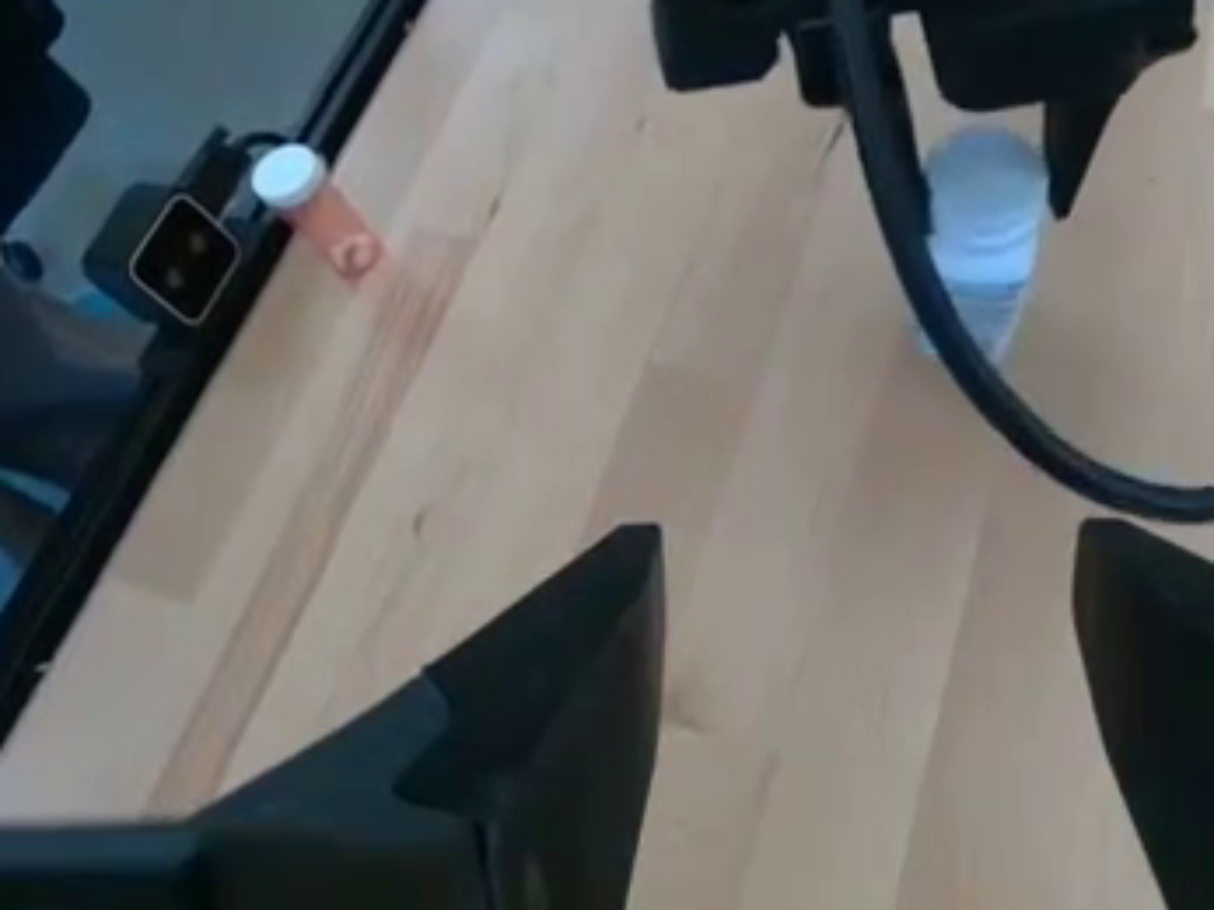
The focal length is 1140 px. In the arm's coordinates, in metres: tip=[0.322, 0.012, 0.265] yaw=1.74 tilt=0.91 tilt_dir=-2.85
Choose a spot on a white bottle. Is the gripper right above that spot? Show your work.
White bottle: pixel (981, 166)
Going straight down, the gripper lands at: (953, 905)
Gap right in the image ≈ 0.027 m
Gap up in the image ≈ 0.204 m
Image right, in the arm's axes = (cos(yaw), sin(yaw)) = (cos(1.74), sin(1.74)) = (-0.168, 0.986)
Image up, in the arm's axes = (-sin(yaw), cos(yaw)) = (-0.986, -0.168)
Move = gap right × image right + gap up × image up = 0.027 × (-0.168, 0.986) + 0.204 × (-0.986, -0.168) = (-0.206, -0.008) m
Goal = tip + move = (0.322, 0.012) + (-0.206, -0.008) = (0.116, 0.004) m
Length of the move = √((-0.206)² + (-0.008)²) = 0.206 m
Lined up (within 0.02 m)? 0.206 ≥ 0.02, so no
